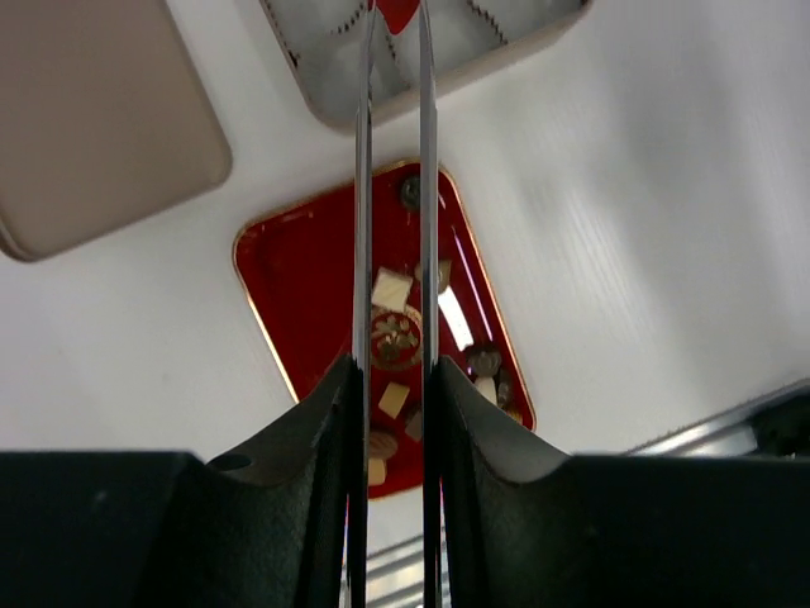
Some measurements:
On which side of the red tray @ (294, 253) does the gripper appear in the picture, right or left?
Answer:
Right.
In the camera image, is the tan square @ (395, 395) up or down from the red tray @ (294, 253)?
Answer:
Down.
Is the gap between the gripper fingertips and the gold emblem larger than 50 centimeters, measured in a straight line?
Answer:
Nope.
